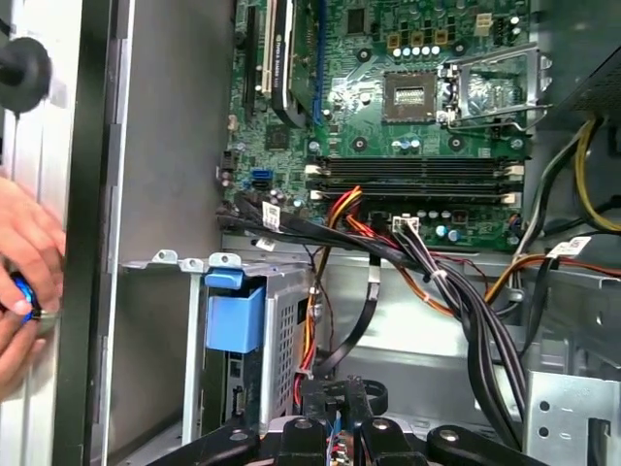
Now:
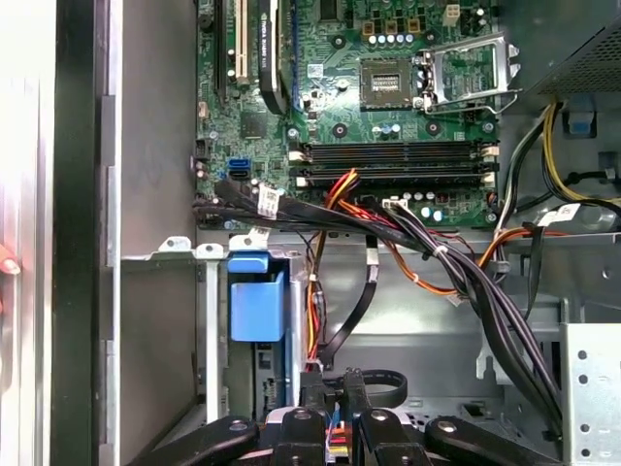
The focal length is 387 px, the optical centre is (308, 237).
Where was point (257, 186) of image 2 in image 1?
[276, 197]
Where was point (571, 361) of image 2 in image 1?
[533, 411]
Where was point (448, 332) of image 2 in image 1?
[460, 355]
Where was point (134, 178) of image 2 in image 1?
[151, 190]
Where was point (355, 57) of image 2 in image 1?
[380, 70]
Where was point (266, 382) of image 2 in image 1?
[235, 389]
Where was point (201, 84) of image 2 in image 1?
[233, 98]
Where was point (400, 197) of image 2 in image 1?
[412, 215]
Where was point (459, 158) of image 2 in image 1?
[481, 176]
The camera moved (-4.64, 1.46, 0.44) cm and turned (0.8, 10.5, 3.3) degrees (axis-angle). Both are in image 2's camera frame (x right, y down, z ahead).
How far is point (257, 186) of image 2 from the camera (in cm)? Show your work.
Same point in image 1: (276, 197)
Lens distortion: small
Without the rotation = (276, 197) rotated by (-0.8, -10.5, -3.3) degrees = (201, 205)
Parallax in x = 201 - 257 = -56 px
Pixels from centre = 201 - 308 = -107 px
Depth = (focal length · move right - pixels from centre · move ahead) / parallax = (387 · (-4.64) - (-107) · 0.44) / (-56) = (-1795.68 - (-47.08)) / (-56) = -1748.6 / (-56) = 31.2 cm
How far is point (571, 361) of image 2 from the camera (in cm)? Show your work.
Same point in image 1: (533, 411)
Lens distortion: small
Without the rotation = (533, 411) rotated by (-0.8, -10.5, -3.3) degrees = (456, 392)
Parallax in x = 456 - 571 = -115 px
Pixels from centre = 456 - 308 = 148 px
Depth = (focal length · move right - pixels from centre · move ahead) / parallax = (387 · (-4.64) - 148 · 0.44) / (-115) = (-1795.68 - 65.12) / (-115) = -1860.8 / (-115) = 16.2 cm
